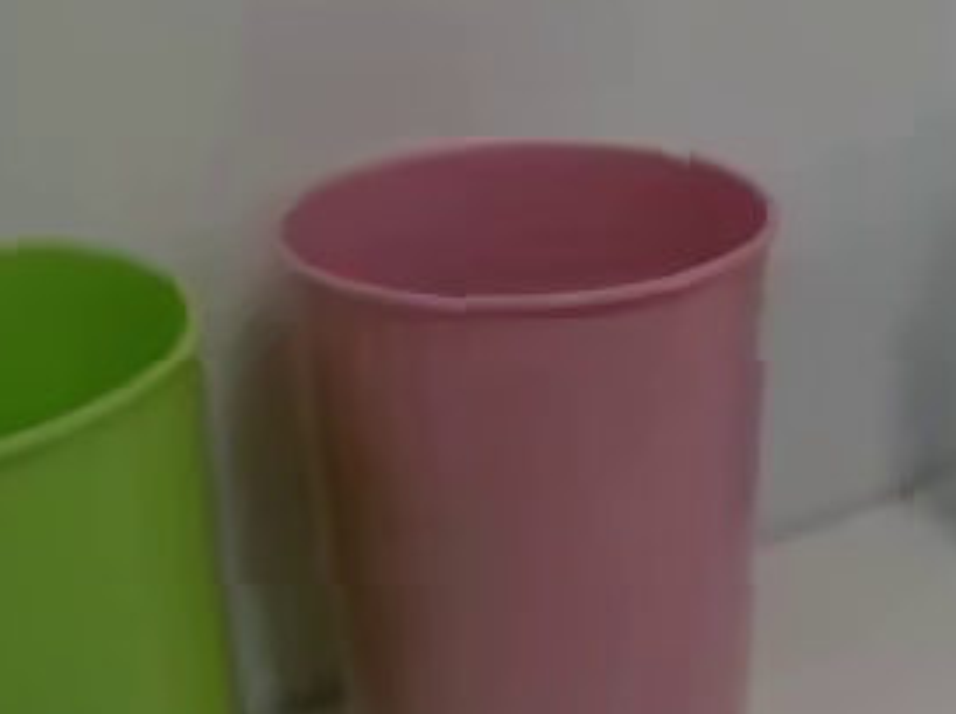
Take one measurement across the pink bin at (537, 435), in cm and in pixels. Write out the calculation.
True size ~ 14.0 cm
Opposite edges: (327, 519), (751, 519)
Apparent size = 751 - 327 = 424 px
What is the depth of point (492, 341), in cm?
38.2
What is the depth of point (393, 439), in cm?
40.6
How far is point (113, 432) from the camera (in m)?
0.33
